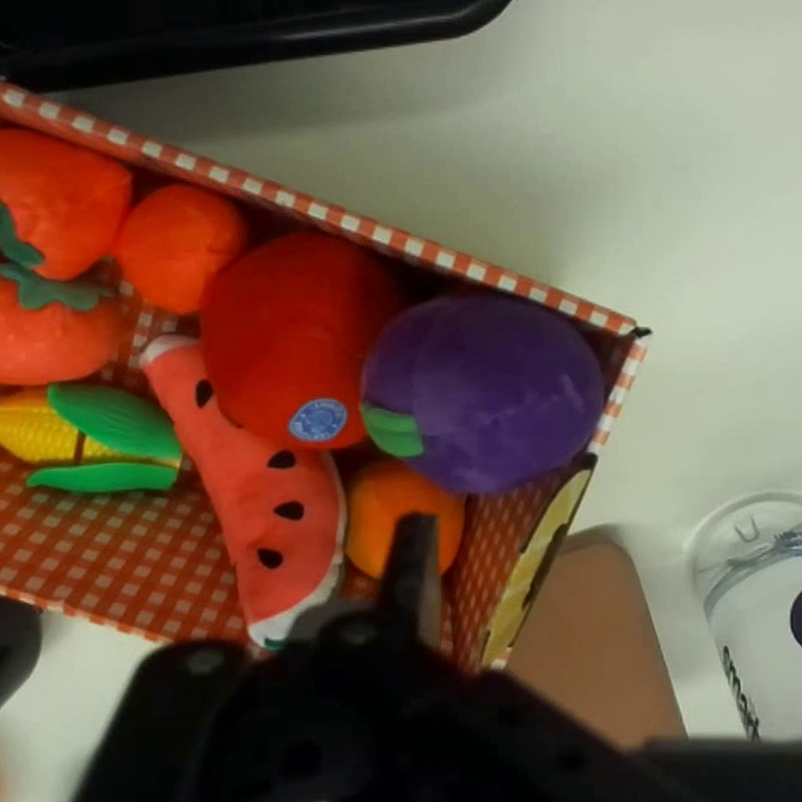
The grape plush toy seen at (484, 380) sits 27 centimetres from the camera.
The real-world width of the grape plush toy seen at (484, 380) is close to 8 centimetres.
